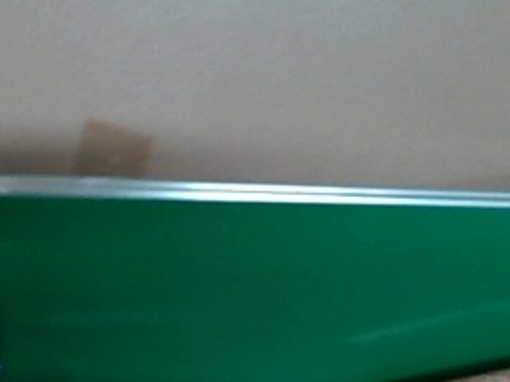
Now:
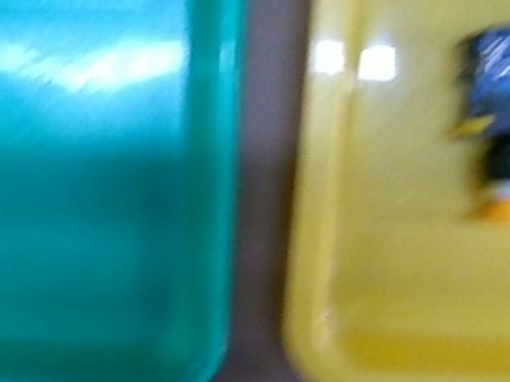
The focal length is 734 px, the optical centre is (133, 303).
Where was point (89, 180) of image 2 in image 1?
out of view
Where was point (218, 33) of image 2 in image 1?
out of view
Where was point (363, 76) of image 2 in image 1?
out of view
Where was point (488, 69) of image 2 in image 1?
out of view
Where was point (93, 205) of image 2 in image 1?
out of view
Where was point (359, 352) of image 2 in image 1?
out of view
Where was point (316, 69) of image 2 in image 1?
out of view
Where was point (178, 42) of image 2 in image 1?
out of view
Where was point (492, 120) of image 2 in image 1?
out of view
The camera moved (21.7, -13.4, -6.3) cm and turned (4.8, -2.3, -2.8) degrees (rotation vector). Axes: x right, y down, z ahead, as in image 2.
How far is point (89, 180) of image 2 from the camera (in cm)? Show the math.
Same point in image 1: out of view, so can't triangulate
Depth: about 32.2 cm
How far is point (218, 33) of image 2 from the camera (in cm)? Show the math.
Same point in image 1: out of view, so can't triangulate
Depth: about 29.1 cm
